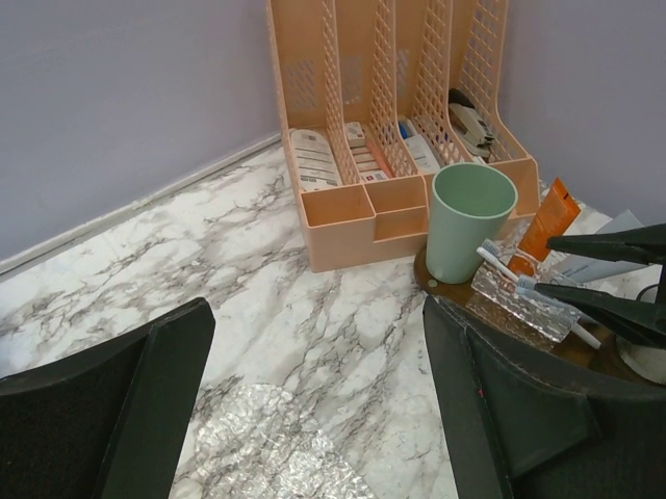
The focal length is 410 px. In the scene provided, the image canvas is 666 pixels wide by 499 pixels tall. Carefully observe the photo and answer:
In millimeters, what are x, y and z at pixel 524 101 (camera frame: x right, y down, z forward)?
(309, -253, 665)

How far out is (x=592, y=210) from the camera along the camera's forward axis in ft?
2.029

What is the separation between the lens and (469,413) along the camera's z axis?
0.334 ft

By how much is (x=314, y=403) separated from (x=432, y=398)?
0.125m

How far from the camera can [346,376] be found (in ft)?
1.475

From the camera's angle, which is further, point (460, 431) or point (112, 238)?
point (112, 238)

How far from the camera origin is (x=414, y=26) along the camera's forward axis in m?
0.633

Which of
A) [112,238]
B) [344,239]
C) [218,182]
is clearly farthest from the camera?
[218,182]

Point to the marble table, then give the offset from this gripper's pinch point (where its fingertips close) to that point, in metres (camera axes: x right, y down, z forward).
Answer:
(259, 313), offset (-0.088, 0.054, 0.355)

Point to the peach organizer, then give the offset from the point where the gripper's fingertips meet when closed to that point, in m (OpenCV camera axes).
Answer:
(342, 207), offset (0.015, -0.082, 0.394)

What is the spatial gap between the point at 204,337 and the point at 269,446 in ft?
1.018

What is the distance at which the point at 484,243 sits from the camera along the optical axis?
415 mm

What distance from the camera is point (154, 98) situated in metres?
0.576

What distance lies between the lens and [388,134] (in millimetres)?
645

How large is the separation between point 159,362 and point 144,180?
0.613 m

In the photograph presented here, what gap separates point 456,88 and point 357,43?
0.199 metres

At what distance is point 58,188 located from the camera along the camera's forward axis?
0.560 meters

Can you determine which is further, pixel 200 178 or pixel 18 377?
pixel 200 178

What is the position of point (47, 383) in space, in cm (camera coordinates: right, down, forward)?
(-5.2, 2.3, 7.2)
